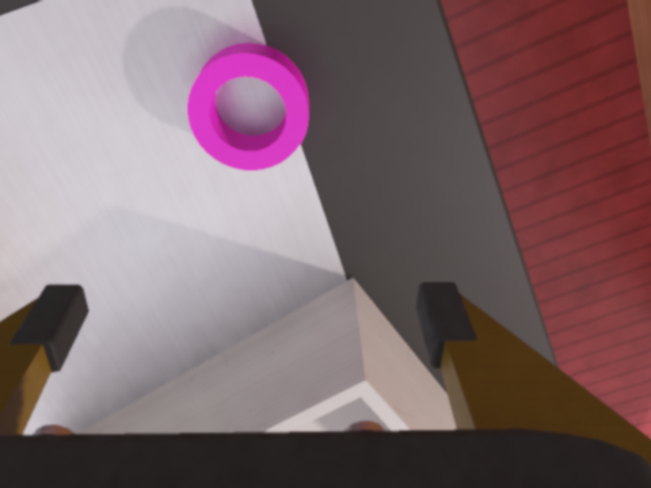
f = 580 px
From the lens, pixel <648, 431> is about 1.30 meters away.
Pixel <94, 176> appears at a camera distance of 0.27 meters.
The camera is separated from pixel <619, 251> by 1.04 meters.
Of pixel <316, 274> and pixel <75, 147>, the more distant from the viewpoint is pixel <316, 274>.
